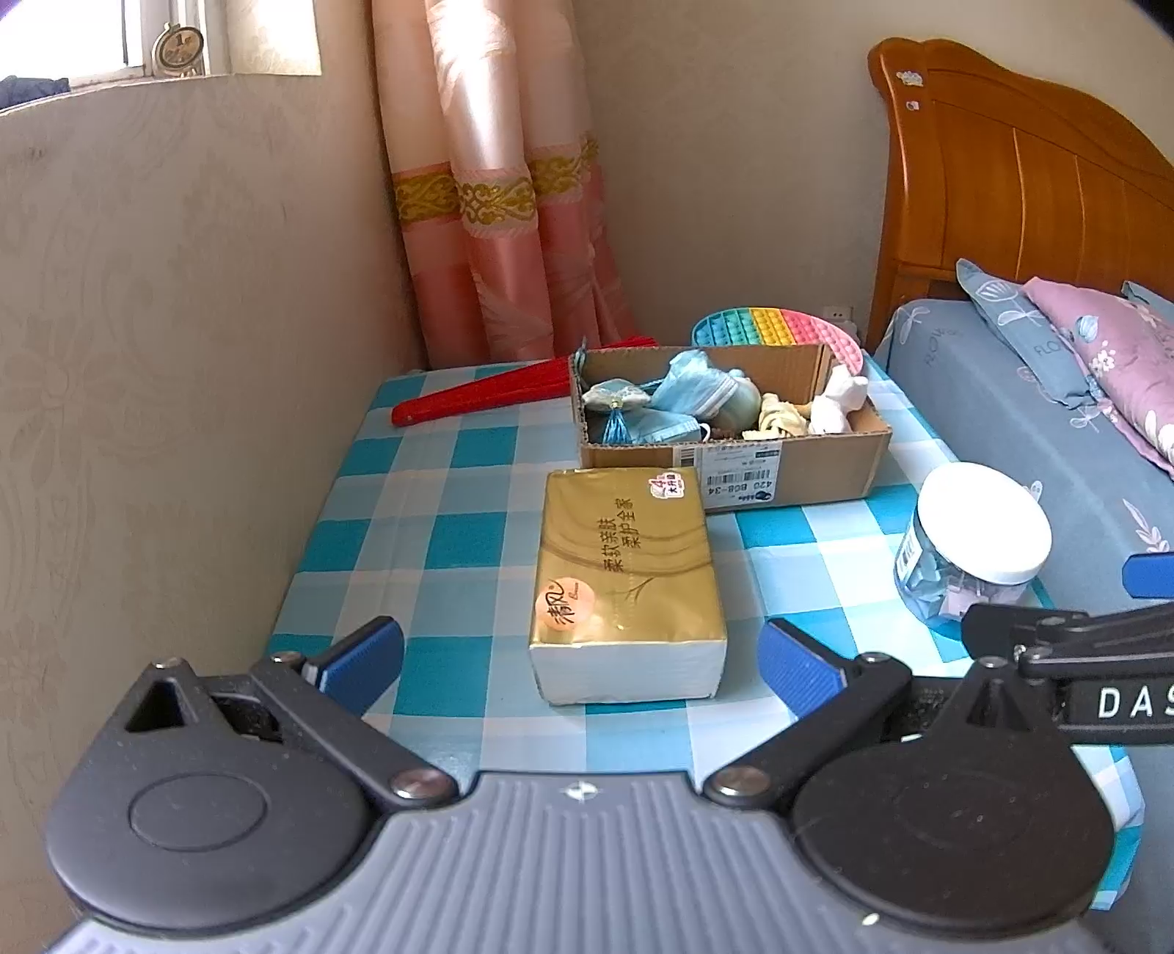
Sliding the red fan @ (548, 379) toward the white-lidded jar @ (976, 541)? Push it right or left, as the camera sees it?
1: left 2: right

2

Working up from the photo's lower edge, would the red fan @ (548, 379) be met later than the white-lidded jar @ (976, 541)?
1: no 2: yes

2

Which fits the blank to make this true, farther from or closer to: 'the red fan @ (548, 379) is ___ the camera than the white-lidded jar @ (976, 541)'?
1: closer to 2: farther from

2

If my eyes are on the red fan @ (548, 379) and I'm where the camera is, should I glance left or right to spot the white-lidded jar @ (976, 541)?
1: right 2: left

1

